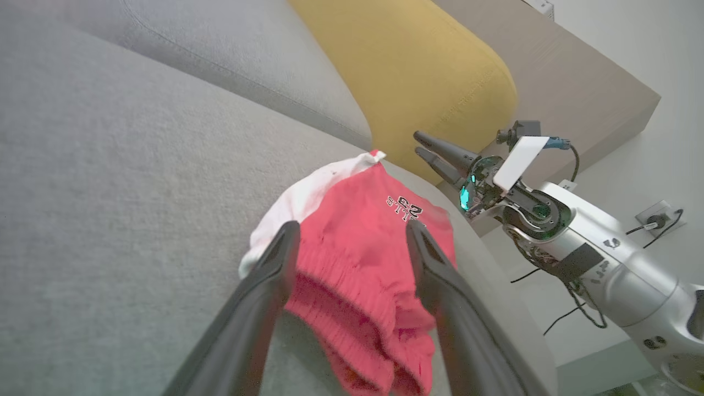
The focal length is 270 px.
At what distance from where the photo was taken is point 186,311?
12.0cm

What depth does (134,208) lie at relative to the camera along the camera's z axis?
13.2 cm

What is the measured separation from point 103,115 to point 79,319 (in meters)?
0.127

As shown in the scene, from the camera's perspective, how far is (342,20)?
82.8cm

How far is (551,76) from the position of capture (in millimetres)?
759

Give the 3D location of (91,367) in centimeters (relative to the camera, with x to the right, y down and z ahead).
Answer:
(-9.1, 5.5, 8.8)

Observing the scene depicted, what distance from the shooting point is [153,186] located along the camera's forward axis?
14.7 cm

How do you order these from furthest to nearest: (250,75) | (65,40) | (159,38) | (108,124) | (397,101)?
(397,101) > (250,75) > (159,38) > (65,40) > (108,124)

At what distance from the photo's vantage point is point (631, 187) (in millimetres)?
818

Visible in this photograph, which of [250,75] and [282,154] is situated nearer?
[282,154]

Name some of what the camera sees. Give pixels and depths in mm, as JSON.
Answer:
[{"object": "yellow cushion", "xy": [418, 71], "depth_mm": 661}]

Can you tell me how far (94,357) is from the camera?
90 millimetres

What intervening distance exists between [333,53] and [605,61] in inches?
30.01

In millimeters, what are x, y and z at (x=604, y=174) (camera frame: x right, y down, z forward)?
(845, -120, 865)

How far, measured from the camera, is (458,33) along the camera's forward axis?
0.669 meters

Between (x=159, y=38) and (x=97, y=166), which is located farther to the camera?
(x=159, y=38)

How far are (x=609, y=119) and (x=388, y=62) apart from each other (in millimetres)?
606

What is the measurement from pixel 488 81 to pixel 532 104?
0.785 feet
